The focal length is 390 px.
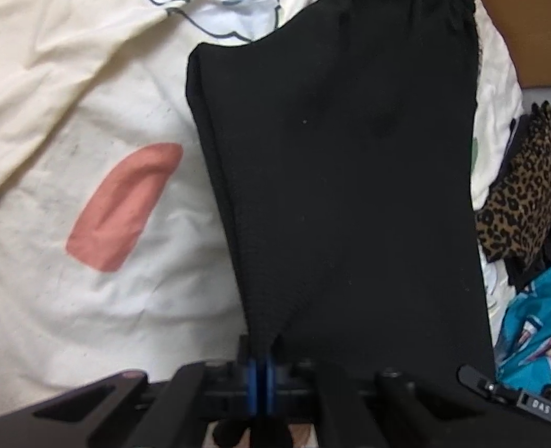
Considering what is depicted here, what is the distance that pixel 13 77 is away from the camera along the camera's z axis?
0.622 feet

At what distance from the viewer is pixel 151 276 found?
25.9cm

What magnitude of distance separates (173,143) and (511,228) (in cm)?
53.1

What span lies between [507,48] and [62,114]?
0.764 meters

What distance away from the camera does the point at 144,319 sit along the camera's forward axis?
0.842 ft

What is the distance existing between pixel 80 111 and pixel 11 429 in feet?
0.695

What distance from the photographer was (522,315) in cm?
66.3

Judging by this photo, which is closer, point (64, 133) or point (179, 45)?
point (64, 133)

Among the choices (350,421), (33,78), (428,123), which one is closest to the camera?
(350,421)

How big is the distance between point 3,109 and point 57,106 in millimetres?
36

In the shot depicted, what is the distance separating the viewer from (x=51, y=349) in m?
0.221

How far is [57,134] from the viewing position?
21.4cm

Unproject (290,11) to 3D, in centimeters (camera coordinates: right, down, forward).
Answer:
(1.5, -19.0, 30.9)

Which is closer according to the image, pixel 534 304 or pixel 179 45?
pixel 179 45

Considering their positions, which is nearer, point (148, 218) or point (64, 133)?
point (64, 133)

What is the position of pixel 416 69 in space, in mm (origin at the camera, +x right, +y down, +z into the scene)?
(147, -162, 361)

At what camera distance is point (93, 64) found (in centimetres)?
20.8

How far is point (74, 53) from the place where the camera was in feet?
0.667

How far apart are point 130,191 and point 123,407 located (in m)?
0.194

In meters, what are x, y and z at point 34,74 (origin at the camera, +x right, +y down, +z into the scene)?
(-0.149, -0.097, 0.195)

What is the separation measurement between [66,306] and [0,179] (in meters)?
0.096

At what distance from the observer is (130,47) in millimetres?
229

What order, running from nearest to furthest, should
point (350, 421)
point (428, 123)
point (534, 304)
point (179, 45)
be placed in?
point (350, 421) → point (179, 45) → point (428, 123) → point (534, 304)
